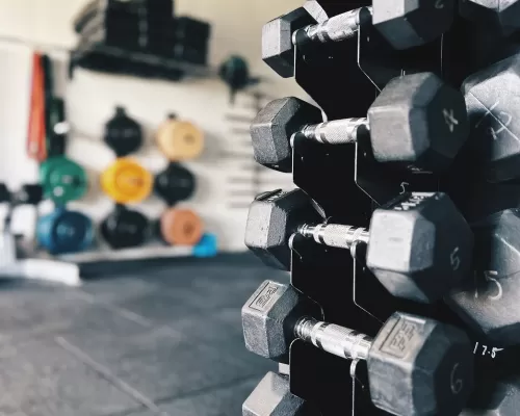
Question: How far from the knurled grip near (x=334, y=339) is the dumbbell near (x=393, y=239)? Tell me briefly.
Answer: Looks like 110 mm.

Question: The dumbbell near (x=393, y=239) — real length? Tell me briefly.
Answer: Best guess, 198 mm.

